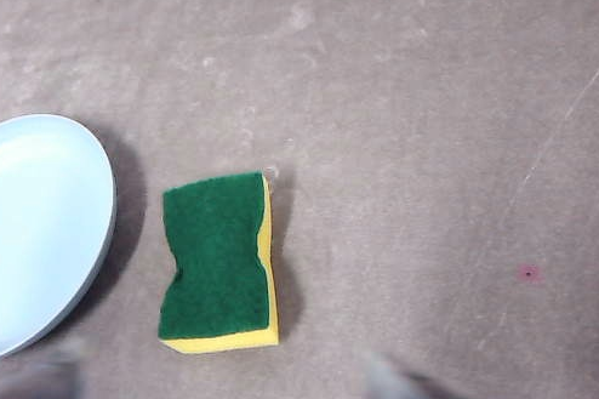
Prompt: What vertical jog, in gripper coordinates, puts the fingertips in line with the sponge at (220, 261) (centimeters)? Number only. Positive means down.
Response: 4

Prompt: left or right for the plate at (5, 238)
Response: left

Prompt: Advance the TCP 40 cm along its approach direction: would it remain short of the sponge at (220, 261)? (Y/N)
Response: N

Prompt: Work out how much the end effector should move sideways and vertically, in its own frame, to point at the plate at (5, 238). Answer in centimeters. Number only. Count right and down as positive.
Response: (-17, 7)

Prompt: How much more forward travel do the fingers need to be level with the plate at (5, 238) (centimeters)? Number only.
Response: 28

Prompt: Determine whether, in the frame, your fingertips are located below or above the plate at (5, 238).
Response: below

